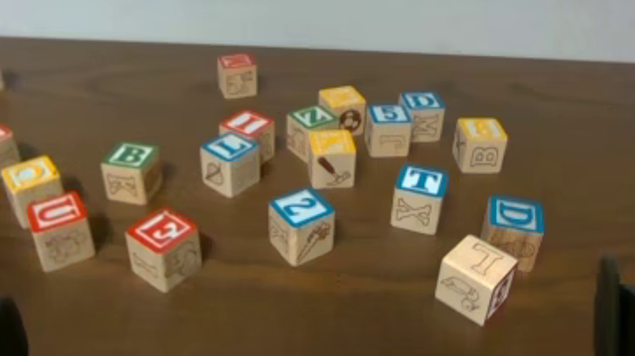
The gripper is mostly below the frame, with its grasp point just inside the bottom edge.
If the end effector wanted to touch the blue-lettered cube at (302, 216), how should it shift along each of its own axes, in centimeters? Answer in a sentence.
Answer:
The TCP reaches the blue-lettered cube at (302, 216) after a tool-frame translation of 0.2 centimeters left, 10.7 centimeters down and 21.0 centimeters forward.
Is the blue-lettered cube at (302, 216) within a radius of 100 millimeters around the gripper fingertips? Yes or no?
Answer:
no
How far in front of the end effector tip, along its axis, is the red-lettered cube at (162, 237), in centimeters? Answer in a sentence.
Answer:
Along the gripper's pointing direction, the red-lettered cube at (162, 237) lies ahead of the fingertips by 19.1 centimeters.
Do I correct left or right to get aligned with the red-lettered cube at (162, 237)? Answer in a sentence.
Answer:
Compared with the jaws, the red-lettered cube at (162, 237) is off to the left.
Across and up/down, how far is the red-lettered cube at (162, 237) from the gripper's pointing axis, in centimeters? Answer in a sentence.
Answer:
To line the gripper up with the red-lettered cube at (162, 237) in its own frame, it should move 7.9 centimeters left and 10.9 centimeters down.
